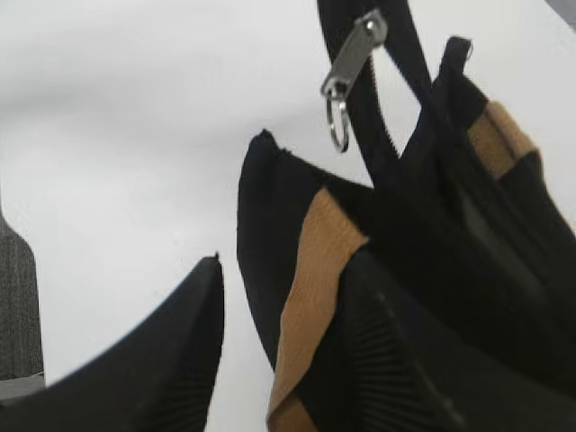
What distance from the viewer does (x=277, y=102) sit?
0.41 metres

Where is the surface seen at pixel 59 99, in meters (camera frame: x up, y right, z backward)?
(0.096, -0.221, -0.427)

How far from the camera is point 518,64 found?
1.320ft

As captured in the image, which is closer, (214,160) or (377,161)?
(377,161)

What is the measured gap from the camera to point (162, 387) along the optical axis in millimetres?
64

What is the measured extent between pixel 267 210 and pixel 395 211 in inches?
2.85

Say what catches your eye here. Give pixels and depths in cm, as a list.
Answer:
- zipper (353, 56): 14.5 cm

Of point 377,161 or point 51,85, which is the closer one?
point 377,161

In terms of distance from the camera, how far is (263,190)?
0.22 meters

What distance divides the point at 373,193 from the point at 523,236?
54 mm

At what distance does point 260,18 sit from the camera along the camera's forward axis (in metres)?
0.46

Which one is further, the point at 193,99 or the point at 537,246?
the point at 193,99

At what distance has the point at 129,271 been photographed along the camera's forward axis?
0.34m

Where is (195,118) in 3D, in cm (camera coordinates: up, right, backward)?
(7.4, -8.6, -40.4)

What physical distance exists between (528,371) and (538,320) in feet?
0.06

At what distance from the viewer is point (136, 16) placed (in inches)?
18.85

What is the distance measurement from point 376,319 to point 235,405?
0.23 metres

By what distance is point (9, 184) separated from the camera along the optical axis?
0.38m
